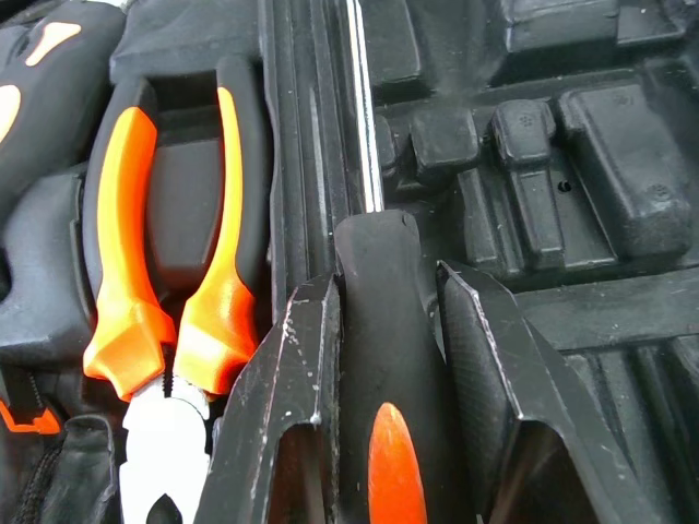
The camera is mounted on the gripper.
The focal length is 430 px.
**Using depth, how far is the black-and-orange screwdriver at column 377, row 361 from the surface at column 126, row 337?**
2.3 inches

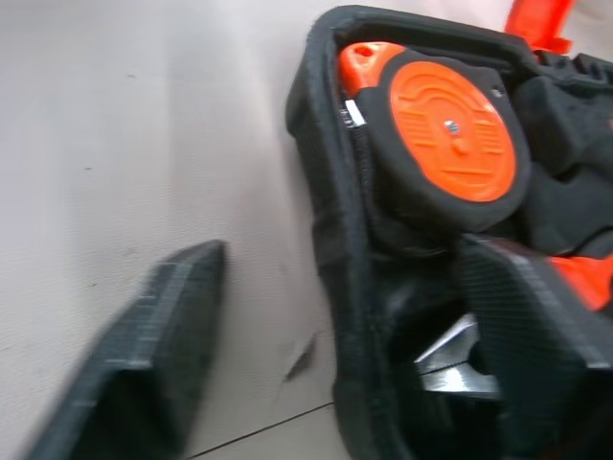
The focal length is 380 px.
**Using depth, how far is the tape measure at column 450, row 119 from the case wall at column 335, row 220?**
1.8 inches

